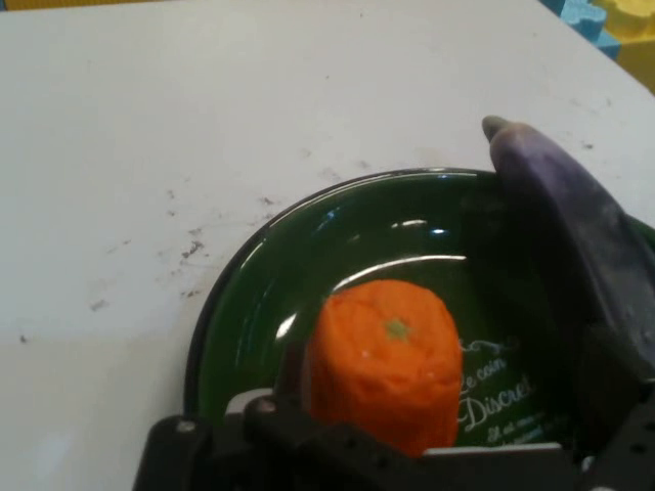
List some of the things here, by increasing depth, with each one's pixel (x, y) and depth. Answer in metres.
1. orange toy carrot: [385, 356]; 0.197 m
2. purple eggplant: [597, 270]; 0.235 m
3. green bowl: [451, 233]; 0.295 m

